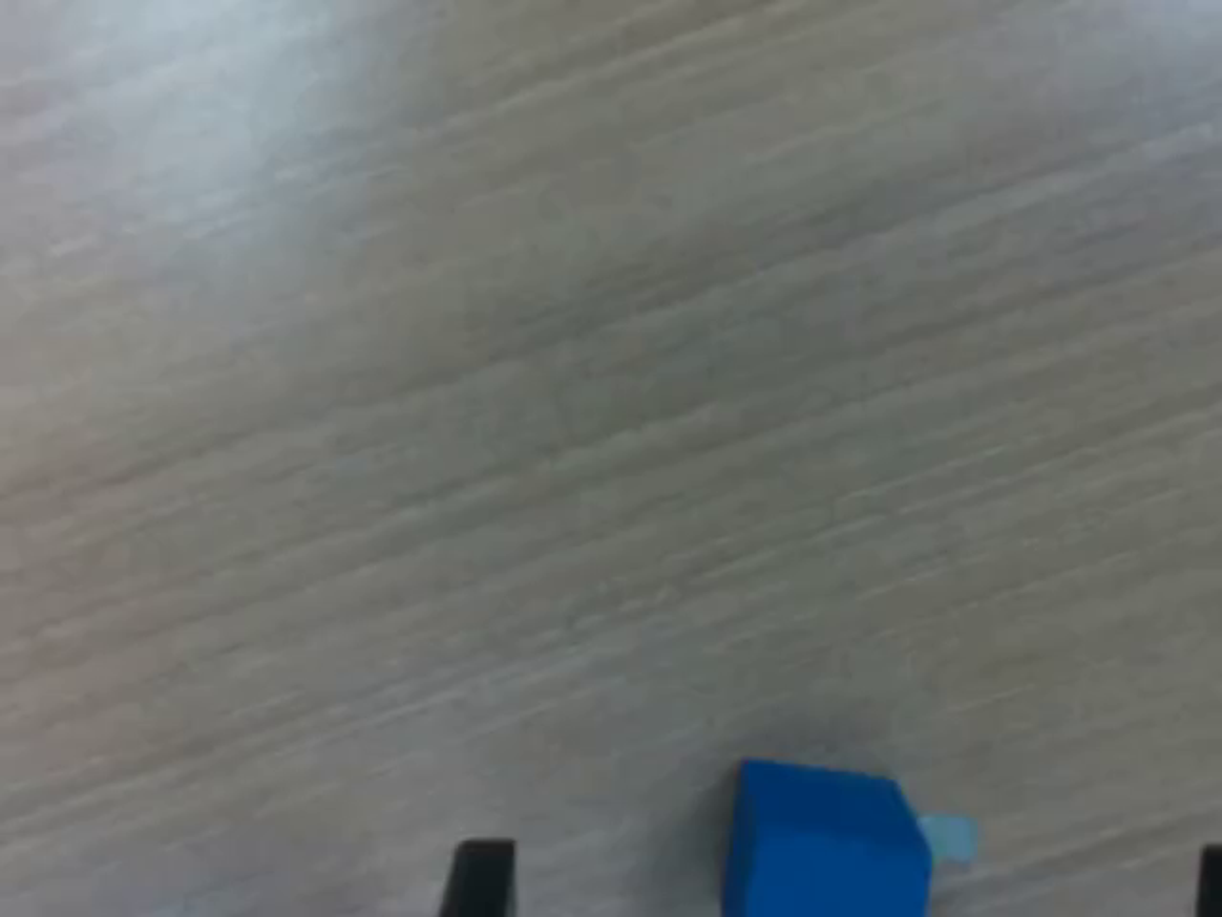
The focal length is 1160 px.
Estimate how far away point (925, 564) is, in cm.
18.5
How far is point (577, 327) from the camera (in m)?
0.180
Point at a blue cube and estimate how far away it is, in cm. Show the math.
Pixel: (825, 841)
Edges: (732, 838), (923, 838)
Size in pixels = 923 - 732 = 191 px
Actual size ≈ 2.9 cm
Distance = focal length × actual size / size in pixels = 1160 × 2.9 / 191 = 17.6 cm
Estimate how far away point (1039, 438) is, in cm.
18.2
